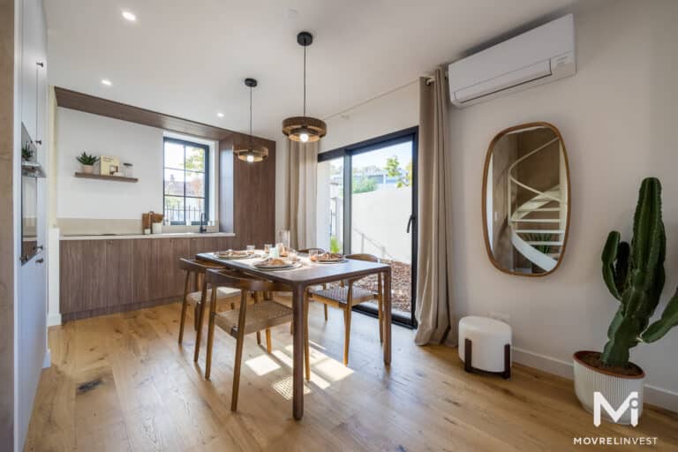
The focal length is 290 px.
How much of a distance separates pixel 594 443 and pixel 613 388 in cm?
33

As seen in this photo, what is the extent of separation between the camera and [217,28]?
213 cm

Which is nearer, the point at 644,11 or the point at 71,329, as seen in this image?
the point at 644,11

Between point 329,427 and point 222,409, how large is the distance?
2.15 ft

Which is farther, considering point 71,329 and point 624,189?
point 71,329

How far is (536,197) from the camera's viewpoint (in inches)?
87.2

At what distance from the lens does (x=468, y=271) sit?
2.58m

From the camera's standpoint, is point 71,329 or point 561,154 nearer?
point 561,154

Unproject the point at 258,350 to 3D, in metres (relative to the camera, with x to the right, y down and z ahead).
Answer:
(-0.70, 1.07, 2.48)

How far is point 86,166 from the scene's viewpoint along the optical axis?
3.50 metres

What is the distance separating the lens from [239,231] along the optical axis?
175 inches

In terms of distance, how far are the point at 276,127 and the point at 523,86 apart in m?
3.15

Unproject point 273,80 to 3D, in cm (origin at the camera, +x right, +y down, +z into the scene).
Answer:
(-66, -147, 290)

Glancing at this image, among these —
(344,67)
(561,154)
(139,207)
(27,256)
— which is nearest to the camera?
(27,256)

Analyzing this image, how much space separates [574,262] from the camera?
6.69 feet

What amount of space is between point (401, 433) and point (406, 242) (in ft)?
7.03

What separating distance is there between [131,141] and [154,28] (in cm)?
231

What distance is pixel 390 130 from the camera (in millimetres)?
3174

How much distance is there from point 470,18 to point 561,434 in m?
2.62

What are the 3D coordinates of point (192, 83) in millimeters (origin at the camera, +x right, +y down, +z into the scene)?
(-1505, -1460, 2939)

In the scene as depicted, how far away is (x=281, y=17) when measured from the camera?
6.64 feet

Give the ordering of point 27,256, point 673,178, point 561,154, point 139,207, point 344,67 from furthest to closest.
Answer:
point 139,207 → point 344,67 → point 561,154 → point 673,178 → point 27,256

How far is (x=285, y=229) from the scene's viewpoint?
4.36m
